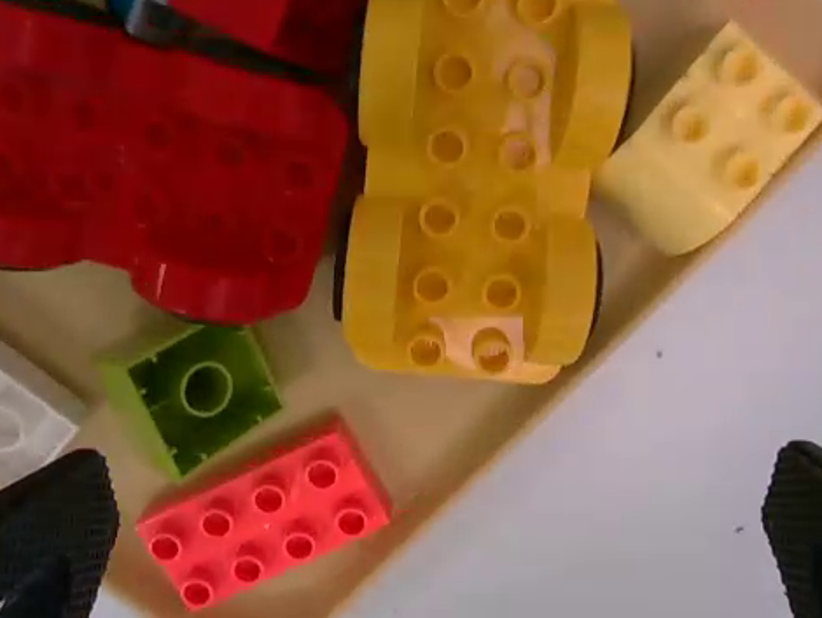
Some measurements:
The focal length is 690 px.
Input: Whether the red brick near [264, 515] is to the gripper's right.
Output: no
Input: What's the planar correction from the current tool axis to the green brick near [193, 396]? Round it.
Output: left 0.06 m, down 0.04 m
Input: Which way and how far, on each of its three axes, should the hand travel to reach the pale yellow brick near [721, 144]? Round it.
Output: right 0.06 m, up 0.02 m, forward 0.08 m
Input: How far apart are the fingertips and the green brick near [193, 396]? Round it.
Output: 0.10 m
